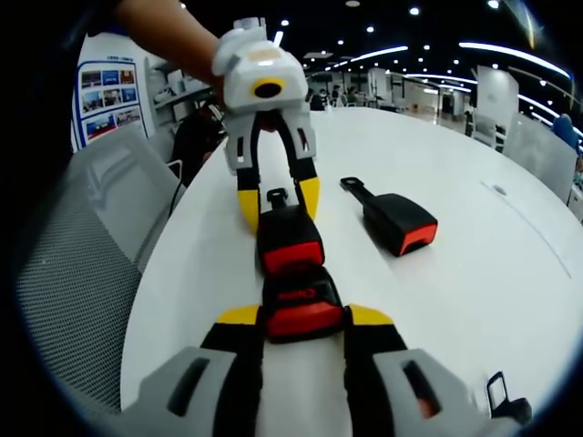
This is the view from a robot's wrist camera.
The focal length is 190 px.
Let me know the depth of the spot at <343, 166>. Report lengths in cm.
Approximately 32.7 cm.
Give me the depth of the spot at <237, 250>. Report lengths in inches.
7.3 in from the camera.
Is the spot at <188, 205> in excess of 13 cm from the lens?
Yes
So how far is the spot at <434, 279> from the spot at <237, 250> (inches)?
Close to 7.4 in.
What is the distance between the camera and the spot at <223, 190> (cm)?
The depth is 30.0 cm.
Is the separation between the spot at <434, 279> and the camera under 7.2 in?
Yes
